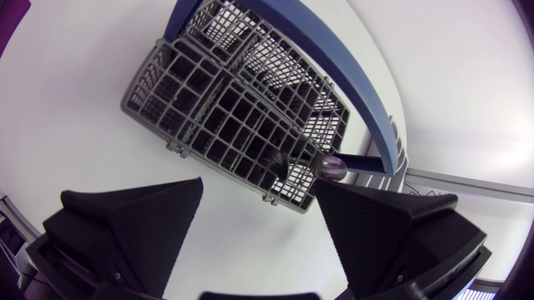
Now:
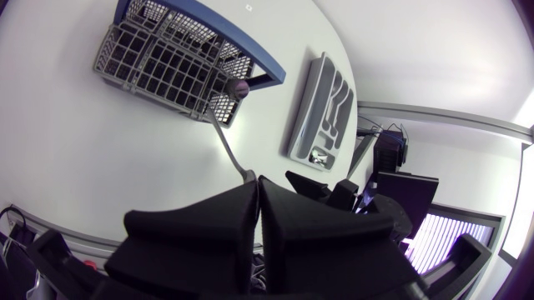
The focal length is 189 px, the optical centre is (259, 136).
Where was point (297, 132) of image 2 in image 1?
hidden
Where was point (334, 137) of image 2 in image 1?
hidden
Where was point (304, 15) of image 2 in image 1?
[374, 71]
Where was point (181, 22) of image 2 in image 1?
[268, 58]
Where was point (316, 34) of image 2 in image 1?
[383, 94]
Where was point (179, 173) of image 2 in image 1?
[217, 240]
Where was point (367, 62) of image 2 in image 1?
[421, 127]
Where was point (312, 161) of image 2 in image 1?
hidden
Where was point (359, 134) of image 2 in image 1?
hidden
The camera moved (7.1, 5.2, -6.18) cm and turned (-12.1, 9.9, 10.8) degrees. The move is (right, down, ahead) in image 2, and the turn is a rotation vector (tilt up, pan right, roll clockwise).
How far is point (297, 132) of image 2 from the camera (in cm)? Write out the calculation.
In image 1: hidden, so can't triangulate
Estimated depth ≈ 52.5 cm
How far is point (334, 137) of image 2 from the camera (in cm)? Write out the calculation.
In image 1: hidden, so can't triangulate
Estimated depth ≈ 65.7 cm
